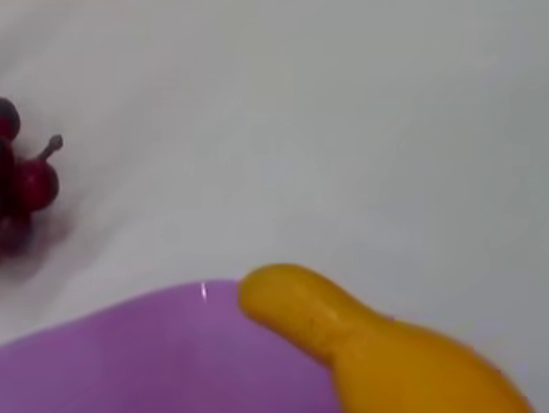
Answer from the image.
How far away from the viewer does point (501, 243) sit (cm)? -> 36.3
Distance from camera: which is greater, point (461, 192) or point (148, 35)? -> point (148, 35)
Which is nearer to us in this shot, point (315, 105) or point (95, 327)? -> point (95, 327)
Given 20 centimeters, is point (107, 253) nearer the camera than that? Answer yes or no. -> No
